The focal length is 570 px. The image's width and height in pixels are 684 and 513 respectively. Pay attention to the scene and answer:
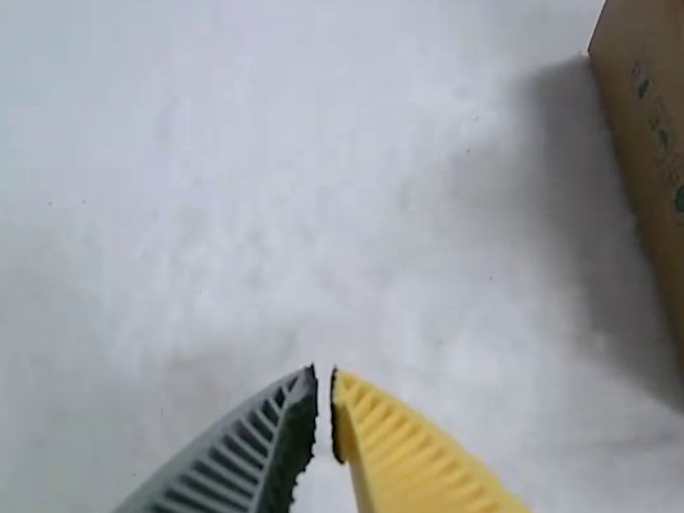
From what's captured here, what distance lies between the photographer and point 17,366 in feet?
0.639

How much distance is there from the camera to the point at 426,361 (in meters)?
0.190

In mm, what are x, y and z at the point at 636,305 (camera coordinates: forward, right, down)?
(195, 101, 17)

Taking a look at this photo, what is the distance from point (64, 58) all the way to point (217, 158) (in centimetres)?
9.6

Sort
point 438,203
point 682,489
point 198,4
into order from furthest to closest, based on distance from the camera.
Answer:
point 198,4 → point 438,203 → point 682,489

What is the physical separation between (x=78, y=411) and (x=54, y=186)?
94mm

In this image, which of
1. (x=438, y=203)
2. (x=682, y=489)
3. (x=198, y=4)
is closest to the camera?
(x=682, y=489)

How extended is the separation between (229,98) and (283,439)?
180 mm

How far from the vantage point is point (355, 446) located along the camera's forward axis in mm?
111

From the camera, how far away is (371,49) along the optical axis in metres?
0.263

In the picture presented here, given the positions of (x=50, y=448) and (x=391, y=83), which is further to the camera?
(x=391, y=83)

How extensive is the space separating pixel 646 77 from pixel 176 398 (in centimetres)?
19.2

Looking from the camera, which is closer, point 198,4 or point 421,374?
point 421,374

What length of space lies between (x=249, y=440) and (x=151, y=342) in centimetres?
10.2

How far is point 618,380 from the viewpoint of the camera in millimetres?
184

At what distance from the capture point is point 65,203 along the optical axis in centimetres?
22.7

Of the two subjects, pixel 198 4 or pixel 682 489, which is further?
pixel 198 4

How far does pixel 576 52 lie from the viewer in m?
0.255

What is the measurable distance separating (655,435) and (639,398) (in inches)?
0.46

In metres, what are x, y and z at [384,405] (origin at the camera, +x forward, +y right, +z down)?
(0.121, 0.009, 0.032)

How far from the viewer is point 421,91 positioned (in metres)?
0.250

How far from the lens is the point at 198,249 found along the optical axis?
8.49 inches

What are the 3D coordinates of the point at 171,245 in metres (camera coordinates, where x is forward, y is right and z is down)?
(0.217, -0.063, -0.004)
